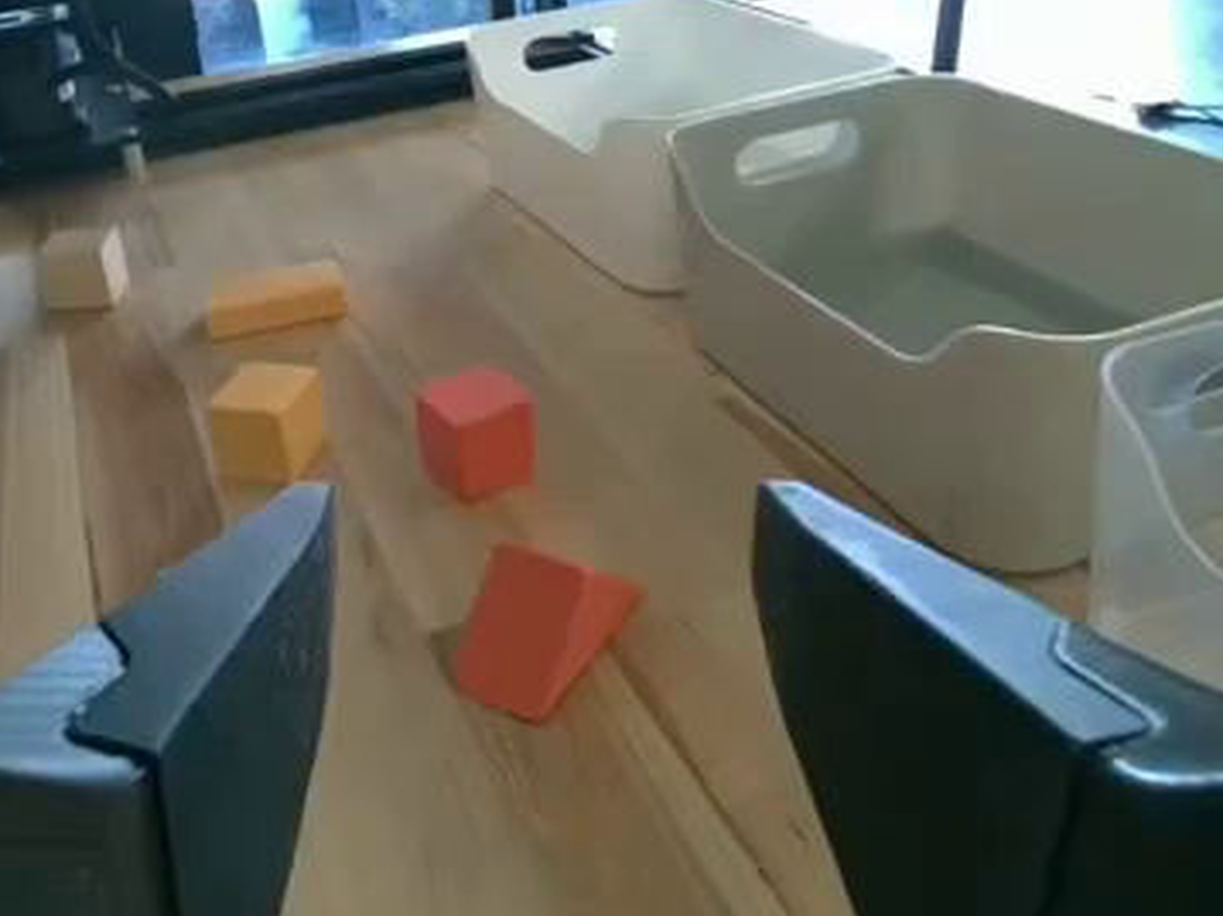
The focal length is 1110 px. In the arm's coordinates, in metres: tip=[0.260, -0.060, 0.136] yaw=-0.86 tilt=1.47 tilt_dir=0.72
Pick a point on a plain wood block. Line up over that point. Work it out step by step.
Plain wood block: pixel (268, 405)
Going straight down, the gripper lands: below the picture
Offset right in the picture ≈ -0.084 m
Offset up in the picture ≈ 0.233 m
Picture right, in the arm's axes = (cos(yaw), sin(yaw)) = (cos(-0.86), sin(-0.86)) = (0.652, -0.758)
Picture up, in the arm's axes = (-sin(yaw), cos(yaw)) = (0.758, 0.652)
Move = offset right * picture right + offset up * picture up = -0.084 * (0.652, -0.758) + 0.233 * (0.758, 0.652) = (0.122, 0.216) m
Goal = tip + move = (0.260, -0.060) + (0.122, 0.216) = (0.382, 0.156) m
Distance to move = sqrt(0.122^2 + 0.216^2) = 0.248 m
Already lined up (within 0.02 m)? 0.248 >= 0.02, so no
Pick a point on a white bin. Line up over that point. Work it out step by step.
White bin: pixel (944, 234)
Going straight down, the gripper lands: below the picture
Offset right in the picture ≈ 0.185 m
Offset up in the picture ≈ 0.349 m
Picture right, in the arm's axes = (cos(yaw), sin(yaw)) = (cos(-0.86), sin(-0.86)) = (0.652, -0.758)
Picture up, in the arm's axes = (-sin(yaw), cos(yaw)) = (0.758, 0.652)
Move = offset right * picture right + offset up * picture up = 0.185 * (0.652, -0.758) + 0.349 * (0.758, 0.652) = (0.385, 0.087) m
Goal = tip + move = (0.260, -0.060) + (0.385, 0.087) = (0.645, 0.027) m
Distance to move = sqrt(0.385^2 + 0.087^2) = 0.395 m
Already lined up (within 0.02 m)? 0.395 >= 0.02, so no
